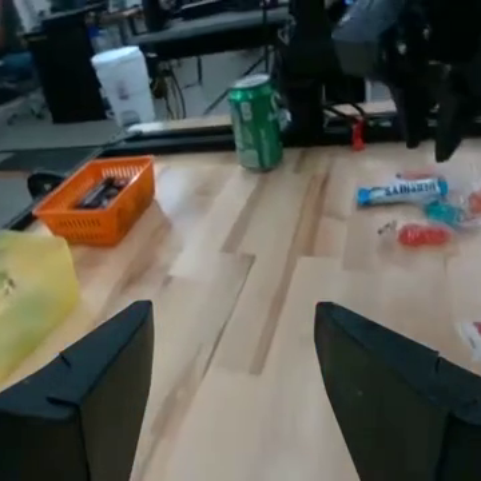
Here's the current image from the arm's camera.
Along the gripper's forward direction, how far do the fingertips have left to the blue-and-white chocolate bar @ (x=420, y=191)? approx. 36.7 centimetres
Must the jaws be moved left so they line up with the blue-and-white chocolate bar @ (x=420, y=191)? nope
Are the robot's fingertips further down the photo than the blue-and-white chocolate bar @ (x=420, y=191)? yep
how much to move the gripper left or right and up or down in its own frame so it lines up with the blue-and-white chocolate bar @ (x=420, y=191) right: 23.3 centimetres, then down: 5.1 centimetres
